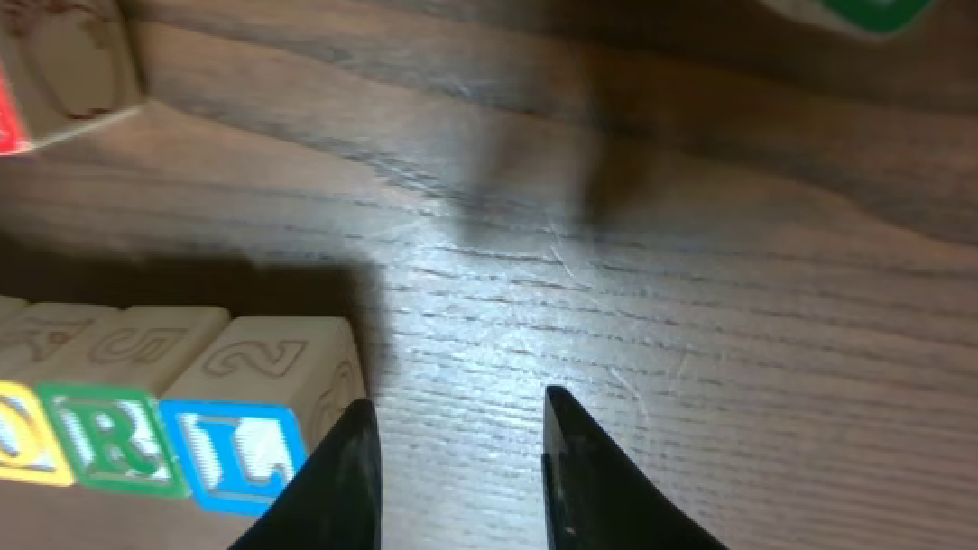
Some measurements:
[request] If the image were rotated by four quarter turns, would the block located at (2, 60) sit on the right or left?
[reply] left
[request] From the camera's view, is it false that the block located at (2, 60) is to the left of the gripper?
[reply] no
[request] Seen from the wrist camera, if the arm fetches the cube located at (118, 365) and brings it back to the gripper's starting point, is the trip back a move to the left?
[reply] no
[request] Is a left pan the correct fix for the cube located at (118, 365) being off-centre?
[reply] yes
